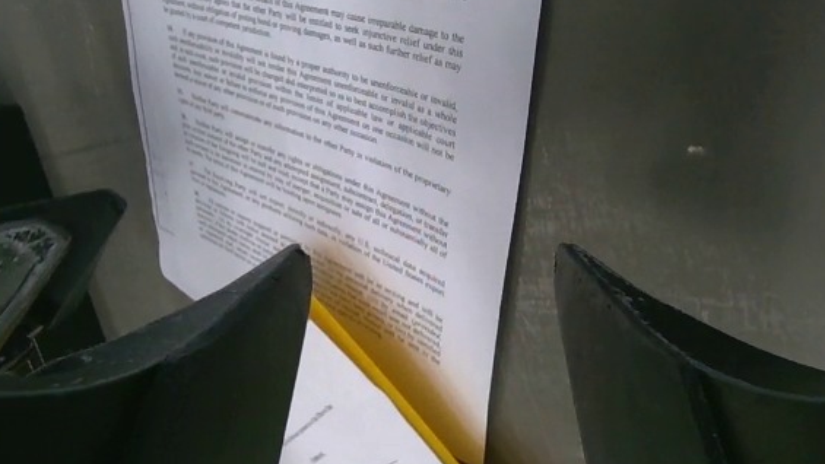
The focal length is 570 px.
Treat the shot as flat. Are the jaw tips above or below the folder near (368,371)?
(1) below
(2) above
2
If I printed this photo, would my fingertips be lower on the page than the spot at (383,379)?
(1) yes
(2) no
2
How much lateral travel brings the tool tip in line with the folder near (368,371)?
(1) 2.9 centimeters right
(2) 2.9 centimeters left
2
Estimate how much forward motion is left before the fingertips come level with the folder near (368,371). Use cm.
1.2 centimeters
